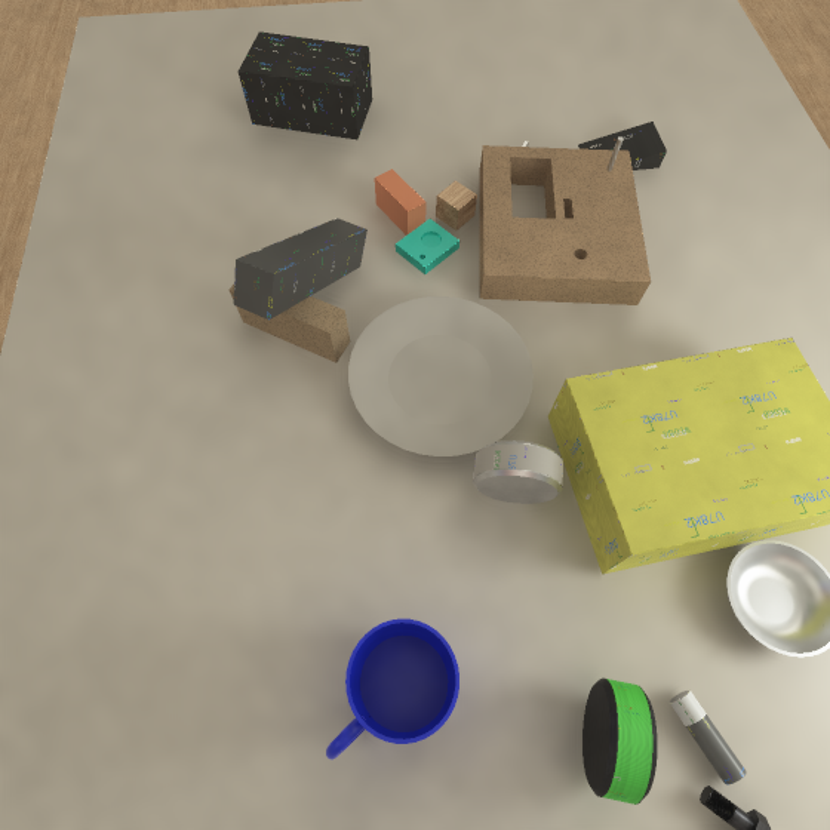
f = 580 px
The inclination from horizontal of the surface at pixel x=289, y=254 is 31°.
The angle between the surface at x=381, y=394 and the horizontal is 21°.
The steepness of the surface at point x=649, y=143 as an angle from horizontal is 15°.
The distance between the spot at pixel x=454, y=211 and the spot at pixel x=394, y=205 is 8 centimeters.
